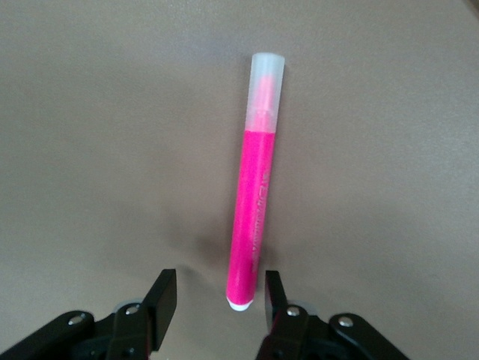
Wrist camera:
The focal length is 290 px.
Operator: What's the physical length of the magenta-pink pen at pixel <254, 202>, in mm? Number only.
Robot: 132
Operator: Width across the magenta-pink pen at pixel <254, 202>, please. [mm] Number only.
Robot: 16
